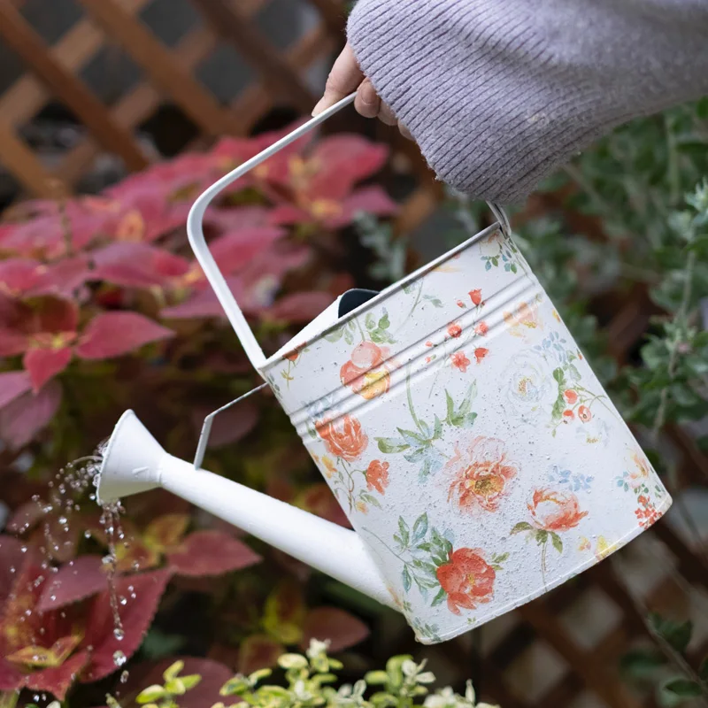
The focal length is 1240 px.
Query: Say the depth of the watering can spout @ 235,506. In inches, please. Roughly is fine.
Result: 32 in
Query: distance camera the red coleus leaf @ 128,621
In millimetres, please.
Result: 841 mm
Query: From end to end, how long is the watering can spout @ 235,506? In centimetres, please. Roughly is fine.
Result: 21 cm
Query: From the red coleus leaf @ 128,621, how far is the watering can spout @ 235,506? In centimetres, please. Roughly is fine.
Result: 11 cm
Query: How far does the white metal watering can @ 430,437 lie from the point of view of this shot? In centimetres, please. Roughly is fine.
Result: 74 cm
